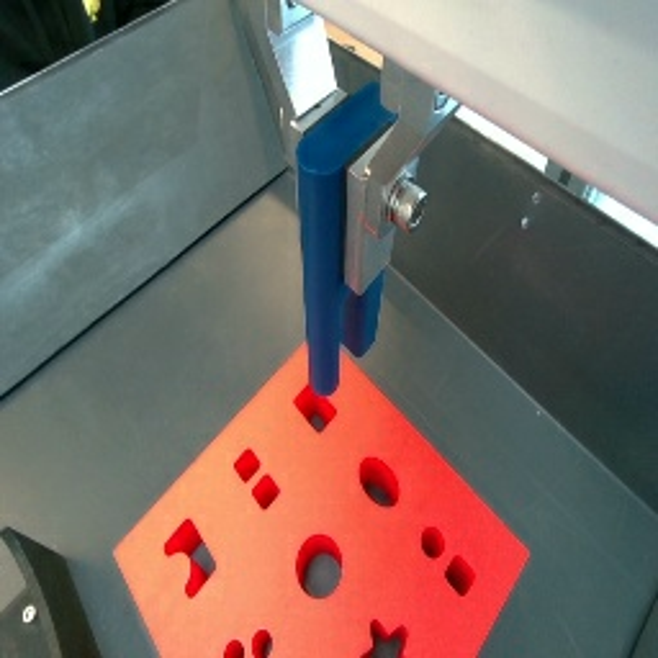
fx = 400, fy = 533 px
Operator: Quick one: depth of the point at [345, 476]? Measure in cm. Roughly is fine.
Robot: 33 centimetres.
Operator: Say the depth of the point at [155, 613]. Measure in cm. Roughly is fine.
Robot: 29 centimetres.
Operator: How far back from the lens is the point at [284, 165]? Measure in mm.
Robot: 584 millimetres.
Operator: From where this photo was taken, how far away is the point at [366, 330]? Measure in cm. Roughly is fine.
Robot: 18 centimetres.
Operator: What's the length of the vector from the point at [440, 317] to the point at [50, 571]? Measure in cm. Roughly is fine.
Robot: 41 centimetres.
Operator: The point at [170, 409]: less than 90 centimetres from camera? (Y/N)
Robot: Y.
